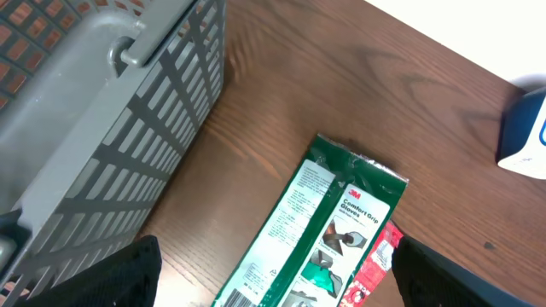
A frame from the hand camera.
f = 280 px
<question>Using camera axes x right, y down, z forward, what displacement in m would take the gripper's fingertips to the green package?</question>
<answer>(0.041, 0.095, 0.258)</answer>
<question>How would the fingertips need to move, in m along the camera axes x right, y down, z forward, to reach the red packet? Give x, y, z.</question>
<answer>(0.130, 0.116, 0.263)</answer>
